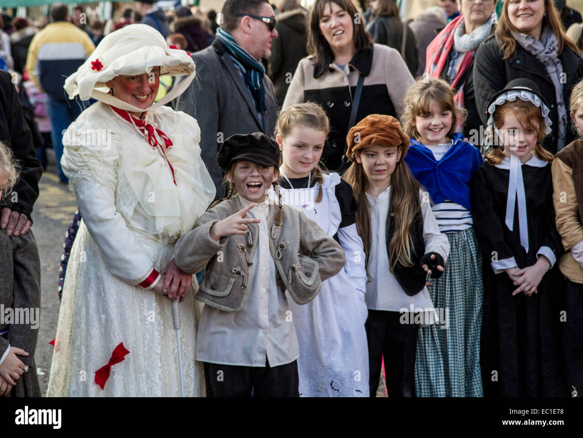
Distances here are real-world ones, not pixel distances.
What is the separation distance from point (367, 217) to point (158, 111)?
119cm

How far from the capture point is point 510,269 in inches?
134

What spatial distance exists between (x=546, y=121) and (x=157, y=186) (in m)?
2.12

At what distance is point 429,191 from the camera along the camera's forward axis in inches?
140

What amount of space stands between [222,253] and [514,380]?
1.71 m

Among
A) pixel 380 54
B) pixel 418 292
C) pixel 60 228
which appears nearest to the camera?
pixel 418 292

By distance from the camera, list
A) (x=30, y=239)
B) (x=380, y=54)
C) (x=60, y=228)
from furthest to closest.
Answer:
(x=60, y=228)
(x=380, y=54)
(x=30, y=239)

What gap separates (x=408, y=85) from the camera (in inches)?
161

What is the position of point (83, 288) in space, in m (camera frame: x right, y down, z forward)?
(-0.92, 0.31, 2.91)

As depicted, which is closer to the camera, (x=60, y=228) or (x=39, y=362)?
(x=39, y=362)

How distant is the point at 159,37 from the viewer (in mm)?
3057

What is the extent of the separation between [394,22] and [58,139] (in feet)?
15.8

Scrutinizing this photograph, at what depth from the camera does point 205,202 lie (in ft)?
10.1

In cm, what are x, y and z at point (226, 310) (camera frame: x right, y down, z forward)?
(-28, 40, 286)

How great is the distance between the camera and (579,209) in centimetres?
339

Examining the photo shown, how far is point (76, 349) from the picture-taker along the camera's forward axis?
289cm

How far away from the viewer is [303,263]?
9.74 feet

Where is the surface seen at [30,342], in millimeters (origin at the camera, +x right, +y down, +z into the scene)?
(-1102, 519, 2776)

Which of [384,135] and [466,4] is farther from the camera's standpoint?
[466,4]

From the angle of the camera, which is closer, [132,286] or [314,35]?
[132,286]

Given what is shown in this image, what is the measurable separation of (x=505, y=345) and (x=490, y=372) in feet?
0.60

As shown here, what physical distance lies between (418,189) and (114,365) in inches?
68.3

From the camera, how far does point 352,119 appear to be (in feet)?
13.3
